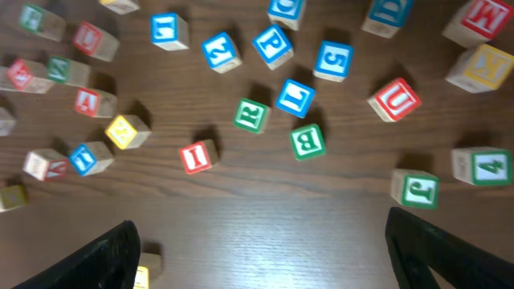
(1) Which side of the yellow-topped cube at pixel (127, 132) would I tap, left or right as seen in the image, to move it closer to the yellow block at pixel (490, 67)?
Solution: left
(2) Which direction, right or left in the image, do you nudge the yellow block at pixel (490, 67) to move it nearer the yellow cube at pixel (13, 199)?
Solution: left
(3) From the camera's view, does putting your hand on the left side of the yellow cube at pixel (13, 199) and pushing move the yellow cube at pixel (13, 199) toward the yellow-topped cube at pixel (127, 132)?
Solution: yes
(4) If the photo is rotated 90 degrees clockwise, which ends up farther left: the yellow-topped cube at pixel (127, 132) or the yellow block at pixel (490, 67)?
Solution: the yellow-topped cube
